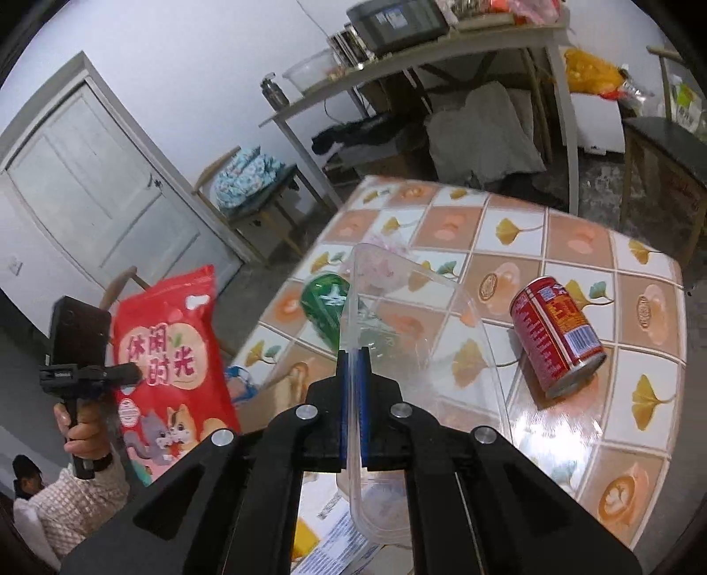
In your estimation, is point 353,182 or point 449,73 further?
point 353,182

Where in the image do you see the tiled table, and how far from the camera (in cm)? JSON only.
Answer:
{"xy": [575, 239], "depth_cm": 25.1}

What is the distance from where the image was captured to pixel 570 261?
0.792 feet

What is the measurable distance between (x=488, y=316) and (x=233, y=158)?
159.2cm

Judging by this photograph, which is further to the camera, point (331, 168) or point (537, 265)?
point (331, 168)

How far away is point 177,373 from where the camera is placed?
0.611 feet

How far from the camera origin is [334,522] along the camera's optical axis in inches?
6.87

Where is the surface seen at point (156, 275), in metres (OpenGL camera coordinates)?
(-1.275, 0.113, -1.449)

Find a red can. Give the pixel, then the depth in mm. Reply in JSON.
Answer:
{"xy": [557, 336], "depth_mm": 161}

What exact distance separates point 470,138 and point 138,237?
1.94m

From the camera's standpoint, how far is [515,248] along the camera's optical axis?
0.30m

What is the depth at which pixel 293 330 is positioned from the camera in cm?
40.7

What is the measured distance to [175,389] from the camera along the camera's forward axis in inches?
7.11

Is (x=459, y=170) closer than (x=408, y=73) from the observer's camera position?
Yes

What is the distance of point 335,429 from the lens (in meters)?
0.08

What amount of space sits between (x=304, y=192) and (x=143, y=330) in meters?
1.53

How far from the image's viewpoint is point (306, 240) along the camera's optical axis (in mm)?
1638

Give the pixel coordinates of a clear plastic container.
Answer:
(411,336)

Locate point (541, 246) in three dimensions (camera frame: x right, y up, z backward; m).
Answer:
(0.241, 0.058, -0.277)

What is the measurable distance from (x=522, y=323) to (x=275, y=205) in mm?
1589
